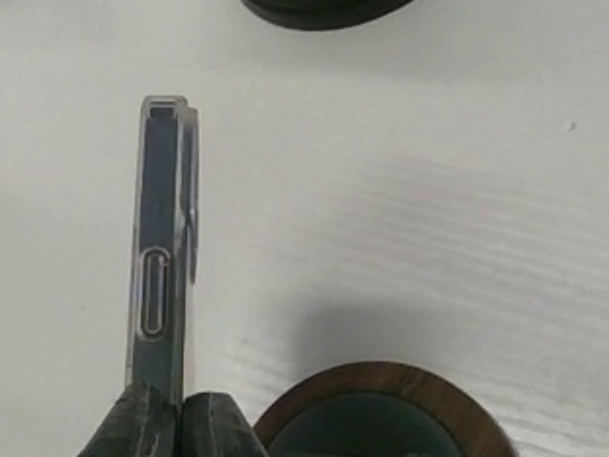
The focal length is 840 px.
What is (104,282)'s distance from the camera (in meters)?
0.325

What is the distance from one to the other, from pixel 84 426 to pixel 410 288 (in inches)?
5.10

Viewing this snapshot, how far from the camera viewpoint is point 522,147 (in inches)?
11.17

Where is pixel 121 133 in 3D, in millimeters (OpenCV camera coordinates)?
(-77, -40, 352)

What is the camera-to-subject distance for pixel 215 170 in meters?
0.326

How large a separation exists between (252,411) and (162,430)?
159 mm

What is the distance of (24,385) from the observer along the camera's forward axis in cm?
32.0

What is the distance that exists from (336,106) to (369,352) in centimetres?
9.5

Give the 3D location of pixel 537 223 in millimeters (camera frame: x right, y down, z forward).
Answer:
(70, -1, 272)

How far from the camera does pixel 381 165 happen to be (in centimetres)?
30.1

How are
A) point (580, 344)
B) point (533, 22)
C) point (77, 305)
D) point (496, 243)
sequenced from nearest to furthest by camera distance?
point (580, 344) < point (496, 243) < point (533, 22) < point (77, 305)

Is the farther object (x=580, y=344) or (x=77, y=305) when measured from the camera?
(x=77, y=305)

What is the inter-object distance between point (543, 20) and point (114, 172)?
0.557 feet

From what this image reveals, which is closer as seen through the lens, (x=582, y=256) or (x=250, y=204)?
(x=582, y=256)

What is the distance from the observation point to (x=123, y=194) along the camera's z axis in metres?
0.338

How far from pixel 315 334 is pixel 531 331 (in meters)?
0.068

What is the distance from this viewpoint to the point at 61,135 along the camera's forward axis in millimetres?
366

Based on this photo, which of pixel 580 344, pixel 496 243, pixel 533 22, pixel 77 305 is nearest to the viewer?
pixel 580 344

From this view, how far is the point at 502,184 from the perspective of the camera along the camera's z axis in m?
0.281

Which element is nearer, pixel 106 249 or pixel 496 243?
pixel 496 243

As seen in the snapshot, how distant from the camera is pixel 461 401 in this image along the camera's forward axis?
251 millimetres

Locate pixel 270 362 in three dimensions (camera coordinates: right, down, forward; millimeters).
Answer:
(-12, 46, 286)

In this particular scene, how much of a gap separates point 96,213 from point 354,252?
11.4 cm
